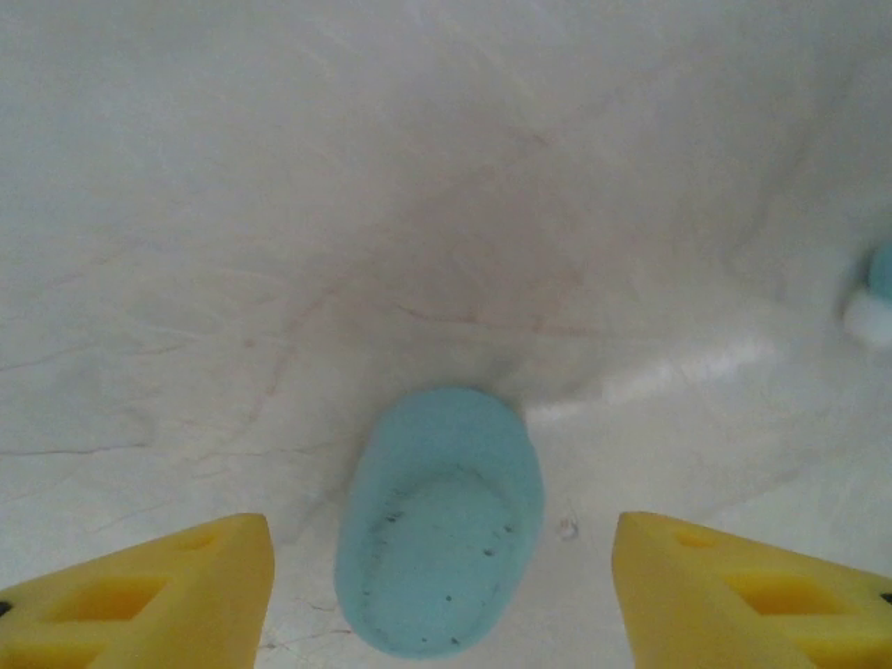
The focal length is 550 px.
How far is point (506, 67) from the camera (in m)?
0.10
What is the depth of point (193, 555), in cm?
7.7
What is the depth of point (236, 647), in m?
0.08
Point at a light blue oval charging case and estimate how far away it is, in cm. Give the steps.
Pixel: (441, 526)
Edge pixels: (350, 494), (531, 555)
Size in the image = sqrt((531 - 350)**2 + (555 - 494)**2) = 191 px
Real size ~ 4.0 cm
Distance = focal length * real size / size in the image = 550 * 4.0 / 191 = 11.5 cm
